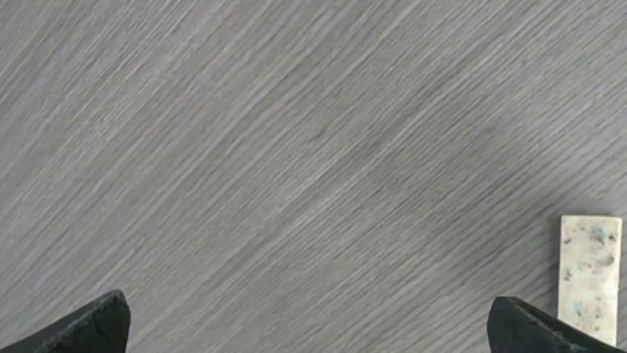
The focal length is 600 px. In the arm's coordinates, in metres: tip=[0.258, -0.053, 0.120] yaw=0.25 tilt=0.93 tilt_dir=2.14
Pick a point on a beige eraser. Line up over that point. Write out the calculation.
Beige eraser: at (589, 237)
Spot straight below the gripper: (417, 271)
Gap right in the image ≈ 0.066 m
Gap up in the image ≈ 0.014 m
Image right, in the arm's axes = (cos(yaw), sin(yaw)) = (cos(0.25), sin(0.25)) = (0.969, 0.247)
Image up, in the arm's axes = (-sin(yaw), cos(yaw)) = (-0.247, 0.969)
Move = gap right · image right + gap up · image up = 0.066 · (0.969, 0.247) + 0.014 · (-0.247, 0.969) = (0.060, 0.030) m
Target = tip + move = (0.258, -0.053) + (0.060, 0.030) = (0.318, -0.023) m
Distance to move = √(0.060² + 0.030²) = 0.067 m
Lined up already (within 0.02 m)? 0.067 ≥ 0.02, so no
